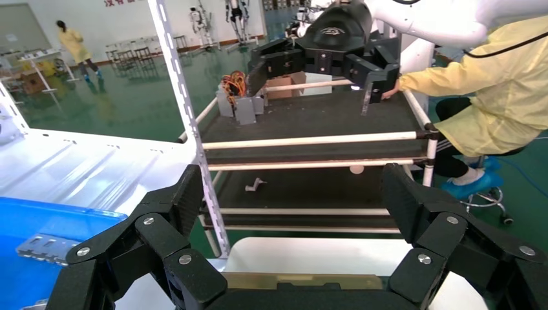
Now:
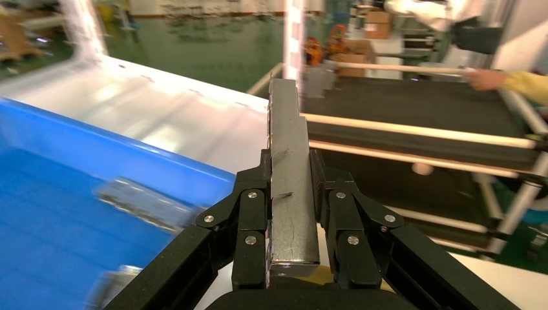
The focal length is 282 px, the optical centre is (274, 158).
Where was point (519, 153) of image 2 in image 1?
[413, 143]
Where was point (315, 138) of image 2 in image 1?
[247, 161]
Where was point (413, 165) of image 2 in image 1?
[347, 167]
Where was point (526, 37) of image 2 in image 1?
[419, 43]
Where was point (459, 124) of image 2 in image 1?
[369, 127]
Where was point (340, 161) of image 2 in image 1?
[286, 175]
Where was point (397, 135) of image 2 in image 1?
[316, 146]
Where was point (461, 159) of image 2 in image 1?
[372, 157]
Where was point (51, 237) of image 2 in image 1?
out of view
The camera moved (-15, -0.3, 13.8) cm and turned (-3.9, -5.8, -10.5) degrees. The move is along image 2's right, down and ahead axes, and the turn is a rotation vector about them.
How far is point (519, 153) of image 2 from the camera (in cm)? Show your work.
Same point in image 1: (413, 143)
Lens distortion: small
Without the rotation = (413, 143) rotated by (3.9, 5.8, 10.5) degrees = (453, 152)
Parallax in x = 453 - 519 = -66 px
Pixels from centre = 453 - 274 = 179 px
Depth = (focal length * move right - pixels from centre * move ahead) / parallax = (282 * (-15) - 179 * 13.8) / (-66) = (-4230 - 2470.2) / (-66) = -6700.2 / (-66) = 101.5 cm
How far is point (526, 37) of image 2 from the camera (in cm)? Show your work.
Same point in image 1: (419, 43)
Lens distortion: small
Without the rotation = (419, 43) rotated by (3.9, 5.8, 10.5) degrees = (485, 46)
Parallax in x = 485 - 526 = -41 px
Pixels from centre = 485 - 274 = 211 px
Depth = (focal length * move right - pixels from centre * move ahead) / parallax = (282 * (-15) - 211 * 13.8) / (-41) = (-4230 - 2911.8) / (-41) = -7141.8 / (-41) = 174.2 cm
